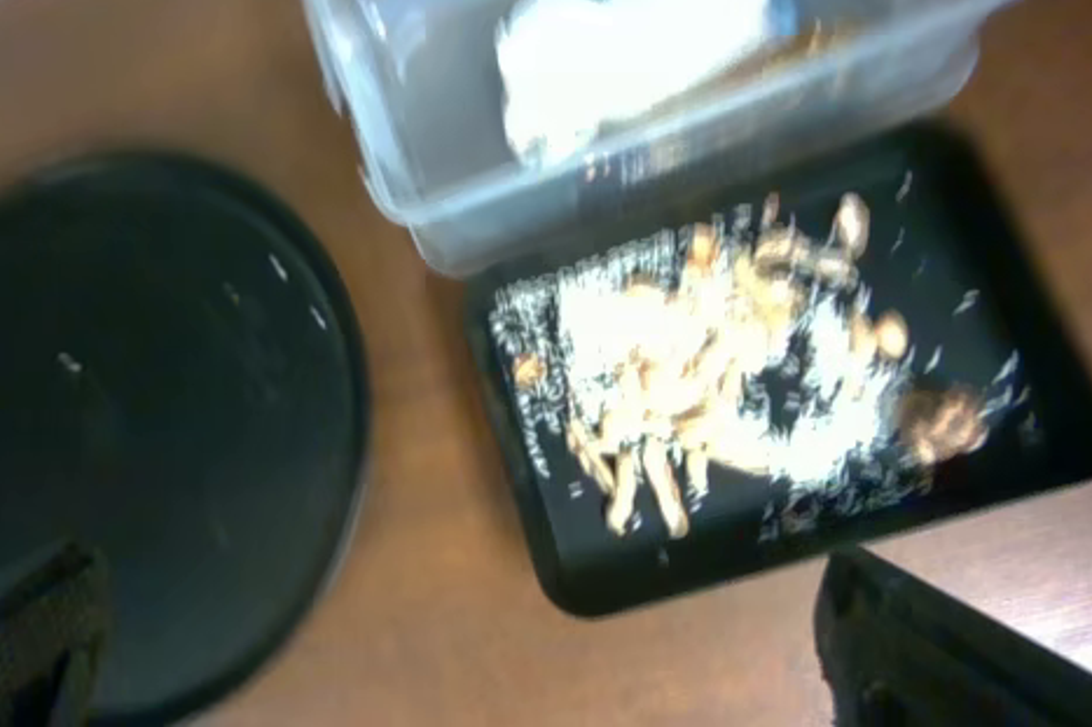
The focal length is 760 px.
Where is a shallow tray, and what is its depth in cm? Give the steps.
Location: (913, 169)
Edges: (503, 453), (1042, 289)
Span in pixels = sqrt((1042 - 503)^2 + (453 - 289)^2) = 563 px
Physical span: about 28.5 cm
Depth = focal length * physical span / span in pixels = 760 * 28.5 / 563 = 38.5 cm
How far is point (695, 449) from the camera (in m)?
0.398
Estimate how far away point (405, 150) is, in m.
0.471
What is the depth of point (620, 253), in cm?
43.0
